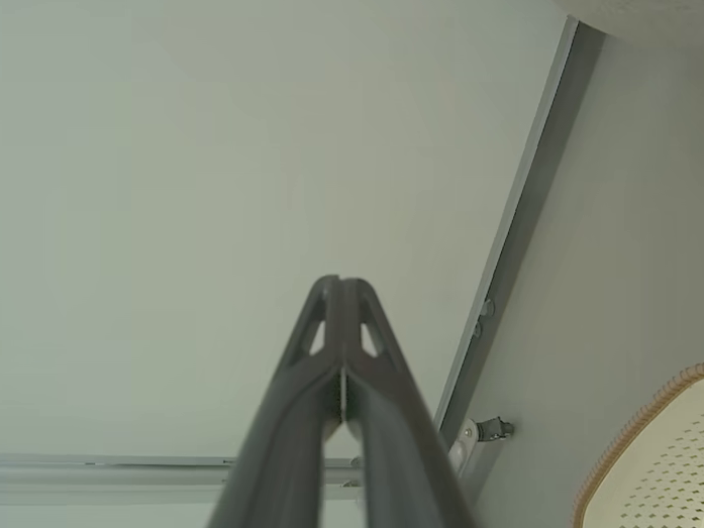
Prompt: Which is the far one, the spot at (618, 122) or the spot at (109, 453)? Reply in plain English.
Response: Looks like the spot at (109, 453).

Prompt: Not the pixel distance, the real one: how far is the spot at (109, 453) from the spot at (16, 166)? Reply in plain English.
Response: I'd say 601 mm.

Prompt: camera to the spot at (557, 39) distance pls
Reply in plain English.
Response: It's about 699 mm away.

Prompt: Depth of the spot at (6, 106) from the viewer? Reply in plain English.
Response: 630 mm.

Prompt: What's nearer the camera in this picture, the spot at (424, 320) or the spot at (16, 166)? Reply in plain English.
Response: The closer one is the spot at (16, 166).

